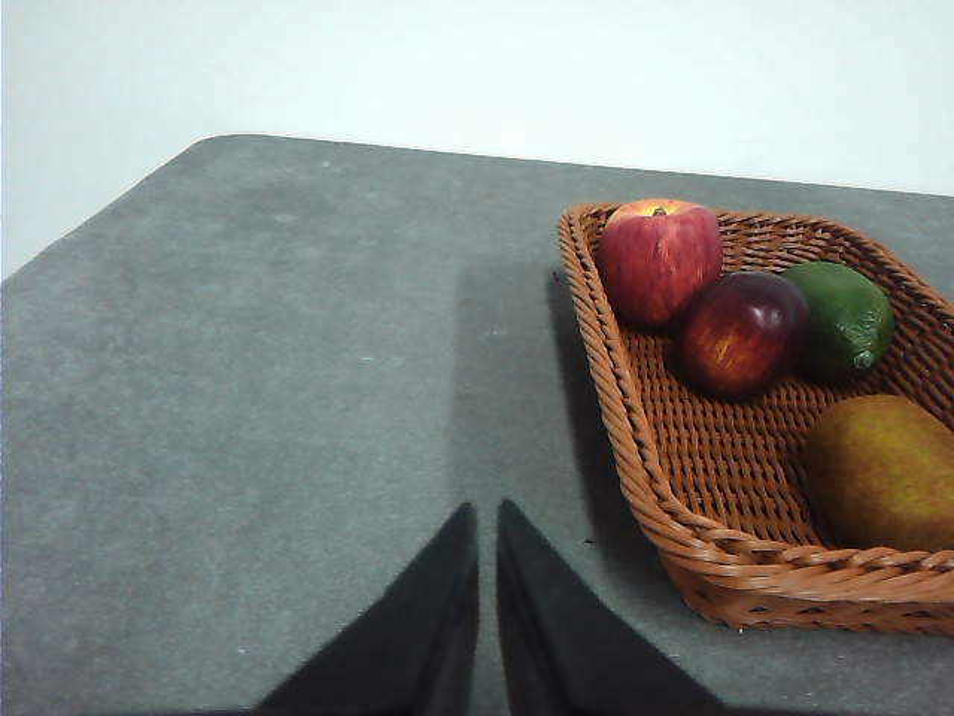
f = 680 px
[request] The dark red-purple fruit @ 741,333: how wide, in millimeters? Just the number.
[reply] 56
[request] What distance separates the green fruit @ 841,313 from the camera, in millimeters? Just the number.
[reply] 340
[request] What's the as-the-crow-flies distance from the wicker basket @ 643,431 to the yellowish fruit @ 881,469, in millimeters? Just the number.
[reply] 92
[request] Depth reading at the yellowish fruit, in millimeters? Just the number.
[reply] 249
